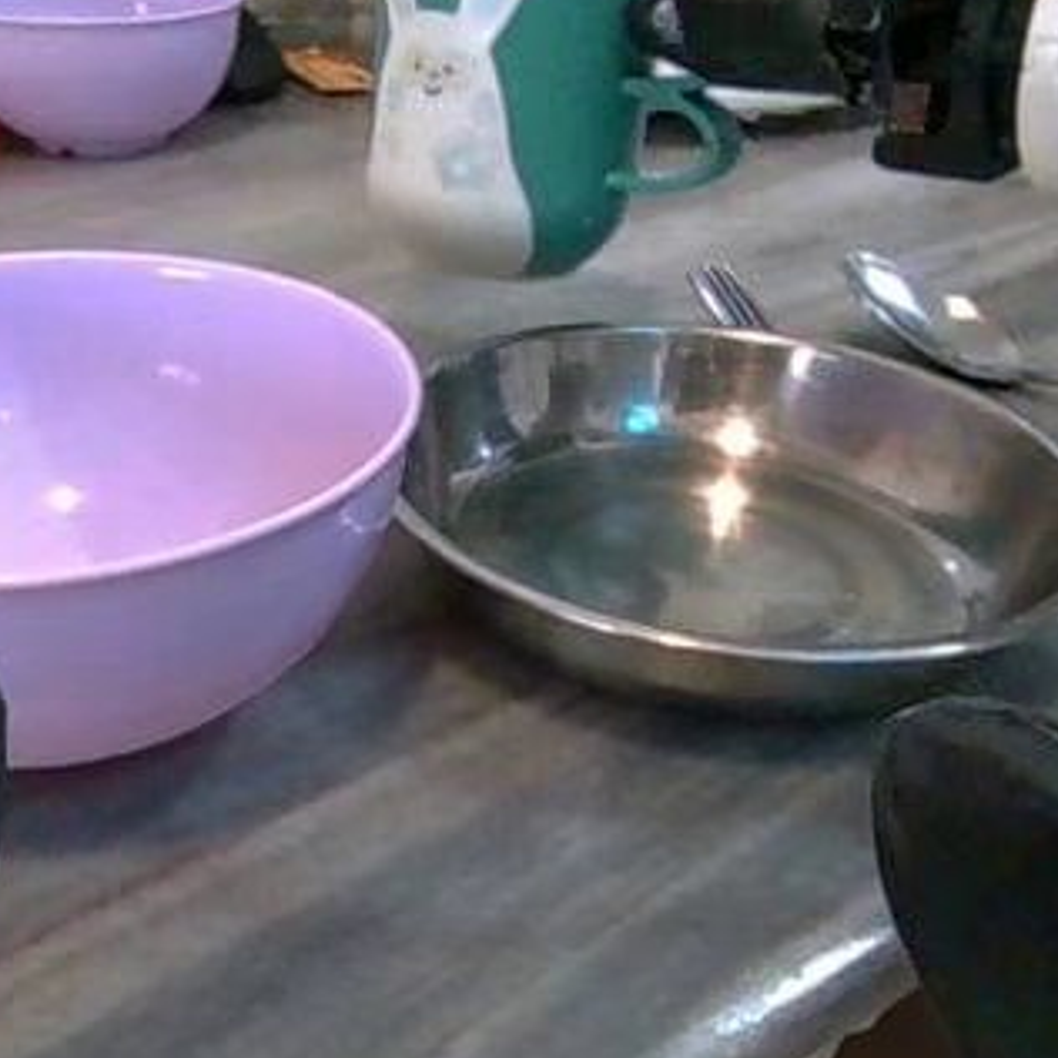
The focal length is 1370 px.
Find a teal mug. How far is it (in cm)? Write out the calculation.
Pixel: (517, 102)
Edge pixels: (382, 68), (700, 89)
Size in the image = sqrt((700 - 382)^2 + (89 - 68)^2) = 319 px
Physical size ≈ 8.4 cm
Distance = focal length * physical size / size in the image = 1370 * 8.4 / 319 = 36.1 cm
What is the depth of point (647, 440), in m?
0.351
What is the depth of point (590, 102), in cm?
34.5
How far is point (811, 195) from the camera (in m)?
0.595
